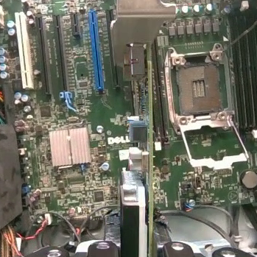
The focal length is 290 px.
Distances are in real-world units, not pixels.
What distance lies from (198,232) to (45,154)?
0.210 meters

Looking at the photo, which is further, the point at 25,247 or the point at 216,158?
the point at 216,158

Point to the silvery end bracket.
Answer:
(140, 8)

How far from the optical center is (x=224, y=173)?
349mm

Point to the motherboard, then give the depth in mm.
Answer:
(70, 103), 331 mm

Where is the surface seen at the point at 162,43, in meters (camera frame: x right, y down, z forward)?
(0.040, -0.099, 0.344)

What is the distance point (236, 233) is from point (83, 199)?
197 millimetres

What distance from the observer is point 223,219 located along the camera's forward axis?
0.362 m

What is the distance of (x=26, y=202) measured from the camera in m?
0.330

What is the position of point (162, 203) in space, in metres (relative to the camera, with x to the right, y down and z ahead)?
(0.040, 0.089, 0.346)

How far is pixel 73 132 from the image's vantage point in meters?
0.334

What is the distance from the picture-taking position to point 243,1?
33.0cm

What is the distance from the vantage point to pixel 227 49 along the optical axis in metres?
0.347

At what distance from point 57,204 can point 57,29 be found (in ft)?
0.674

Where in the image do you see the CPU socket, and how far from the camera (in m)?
[199, 88], 0.345 m

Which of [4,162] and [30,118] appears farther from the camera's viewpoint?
[30,118]

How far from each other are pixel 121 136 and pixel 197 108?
9.5 centimetres

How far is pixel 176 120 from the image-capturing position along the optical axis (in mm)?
342

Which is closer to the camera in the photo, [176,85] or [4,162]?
[4,162]

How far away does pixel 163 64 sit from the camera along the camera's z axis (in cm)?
34.3
